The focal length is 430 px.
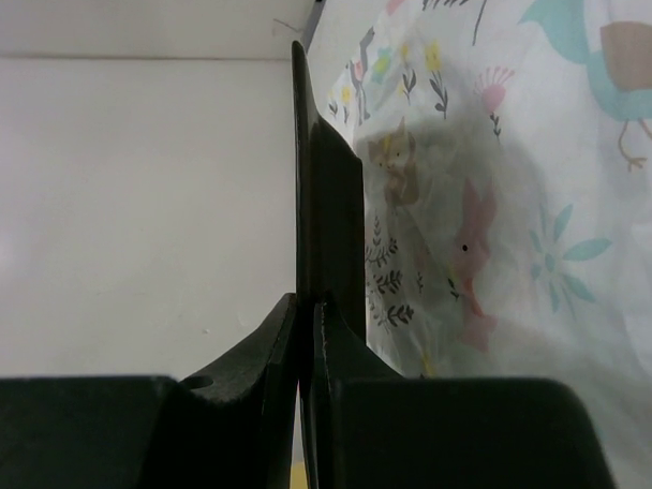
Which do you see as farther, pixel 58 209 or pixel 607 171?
pixel 58 209

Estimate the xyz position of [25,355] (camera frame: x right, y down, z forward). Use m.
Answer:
(-0.494, 0.182, 0.685)

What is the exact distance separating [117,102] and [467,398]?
783 millimetres

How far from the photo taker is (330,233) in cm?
15.7

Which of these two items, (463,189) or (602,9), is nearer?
(602,9)

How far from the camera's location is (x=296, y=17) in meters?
0.598

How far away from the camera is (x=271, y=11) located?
57.8cm

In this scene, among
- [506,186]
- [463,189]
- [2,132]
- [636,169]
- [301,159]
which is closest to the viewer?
[636,169]

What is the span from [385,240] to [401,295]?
0.154 feet

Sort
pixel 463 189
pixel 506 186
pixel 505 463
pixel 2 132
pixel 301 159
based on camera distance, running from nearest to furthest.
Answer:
pixel 505 463 < pixel 301 159 < pixel 506 186 < pixel 463 189 < pixel 2 132

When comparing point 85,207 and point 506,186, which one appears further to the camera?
point 85,207

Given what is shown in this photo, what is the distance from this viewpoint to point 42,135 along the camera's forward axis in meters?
0.672

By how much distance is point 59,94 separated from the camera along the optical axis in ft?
2.206

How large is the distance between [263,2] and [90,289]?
1.704 ft

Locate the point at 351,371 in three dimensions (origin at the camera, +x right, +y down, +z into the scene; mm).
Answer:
(5, 24, 79)

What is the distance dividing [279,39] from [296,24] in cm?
5.4

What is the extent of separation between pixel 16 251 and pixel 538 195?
0.781 m

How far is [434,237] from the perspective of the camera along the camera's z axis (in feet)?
0.746

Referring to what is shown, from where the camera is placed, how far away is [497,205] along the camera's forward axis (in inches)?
6.61

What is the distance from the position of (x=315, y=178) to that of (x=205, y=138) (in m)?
0.625

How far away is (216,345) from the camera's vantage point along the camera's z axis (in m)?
0.738

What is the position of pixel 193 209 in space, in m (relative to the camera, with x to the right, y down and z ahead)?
(-0.225, -0.059, 0.718)

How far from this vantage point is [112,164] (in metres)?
0.692
